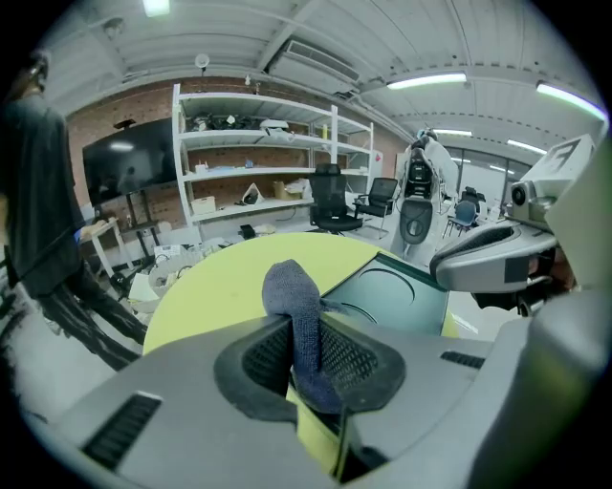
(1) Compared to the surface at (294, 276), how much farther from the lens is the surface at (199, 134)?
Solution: About 0.96 m.
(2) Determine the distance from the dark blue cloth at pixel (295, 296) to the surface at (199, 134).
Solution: About 1.80 m.
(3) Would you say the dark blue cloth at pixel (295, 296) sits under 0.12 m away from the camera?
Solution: Yes.
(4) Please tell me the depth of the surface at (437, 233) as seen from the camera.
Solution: About 1.40 m.
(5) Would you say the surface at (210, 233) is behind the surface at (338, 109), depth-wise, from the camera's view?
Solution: No.
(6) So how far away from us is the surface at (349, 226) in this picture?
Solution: About 1.57 m.
